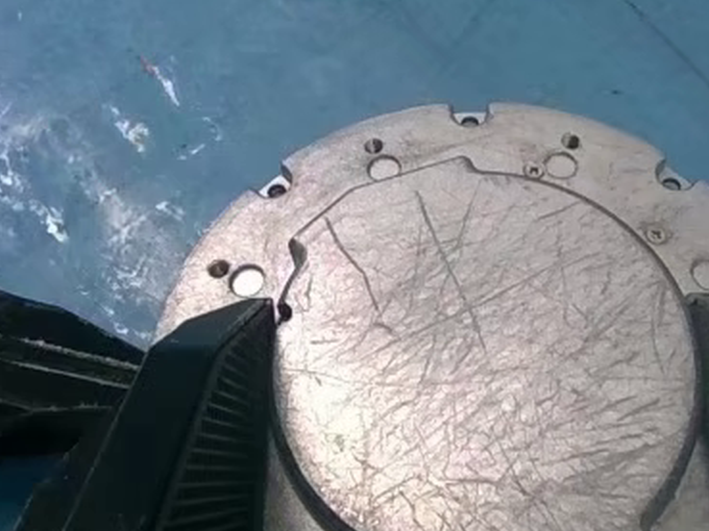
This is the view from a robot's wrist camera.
Estimate the camera's range to the spot at (12, 52). Use a full sentence. The z-distance from the camera to the spot at (12, 52) is 0.191 m.
The spot at (24, 49) and the spot at (502, 177): which one is nearer to the camera? Use a full sentence. Comparing how far the spot at (24, 49) and the spot at (502, 177) are from the camera, the nearer is the spot at (502, 177).
How far off is the spot at (410, 235) from whoever took this picture? Use a full sentence. The photo places the spot at (410, 235) at a depth of 0.108 m.
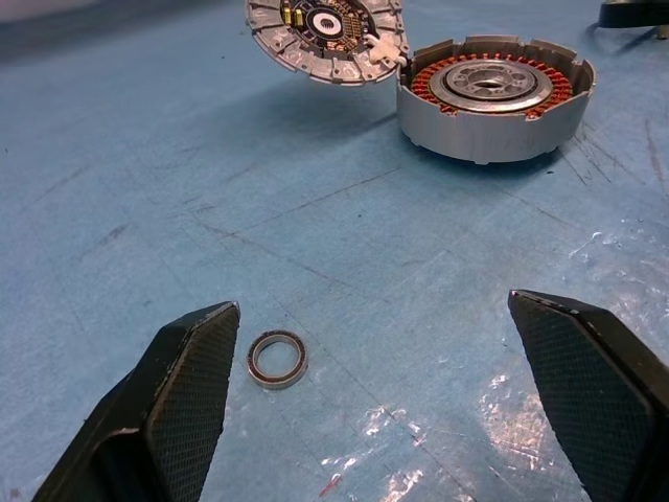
Estimate the camera's range to the spot at (600, 328). Use a full sentence. The z-distance from the camera to the spot at (600, 328) is 0.074 m.
The spot at (612, 120) and the spot at (381, 247): which one is nearer to the camera? Use a full sentence. Comparing how far the spot at (612, 120) and the spot at (381, 247) are from the camera, the nearer is the spot at (381, 247).
How far off is the spot at (9, 432) from whoever took this picture? Use a full sentence. The photo places the spot at (9, 432) at a depth of 0.129 m.
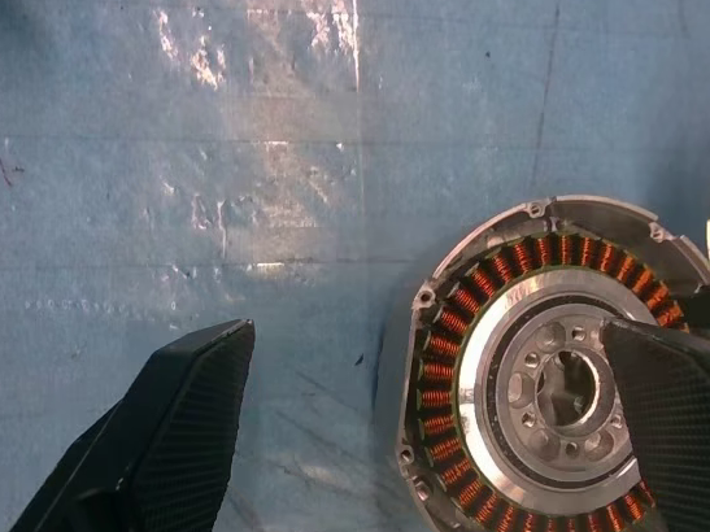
Estimate the camera's range to the spot at (488, 478). Use a full sentence. The z-distance from the camera to the spot at (488, 478) is 0.128 m.
The spot at (702, 314) and the spot at (391, 44): which one is nearer to the camera? Use a full sentence. Comparing how far the spot at (702, 314) and the spot at (391, 44) are from the camera, the nearer is the spot at (702, 314).
How far off is the spot at (162, 187) from whoever took this picture? Use a full sentence. The photo places the spot at (162, 187) at a depth of 0.142 m.
